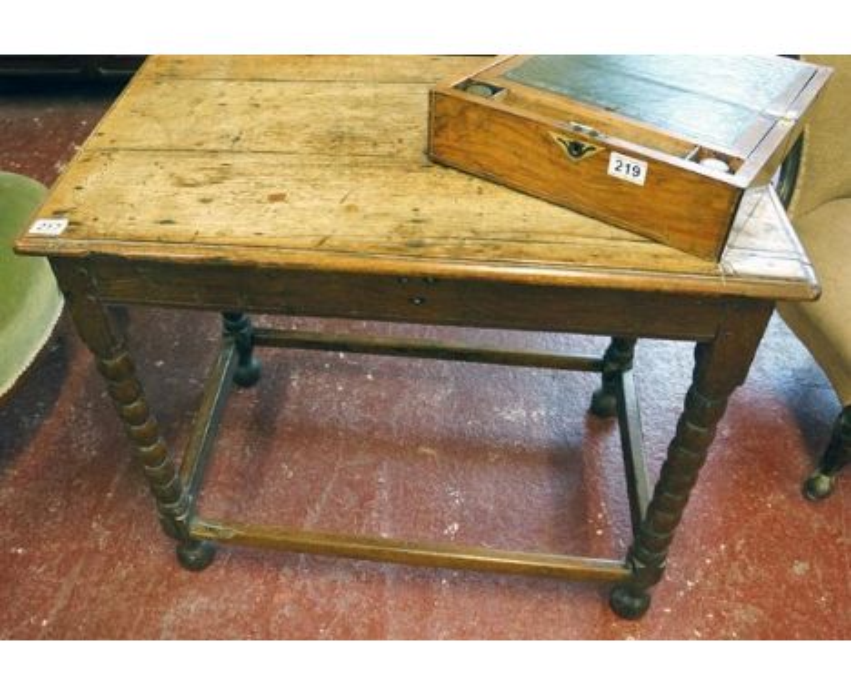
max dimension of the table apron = 2.6 feet
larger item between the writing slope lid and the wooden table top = the wooden table top
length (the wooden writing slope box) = 1.4 feet
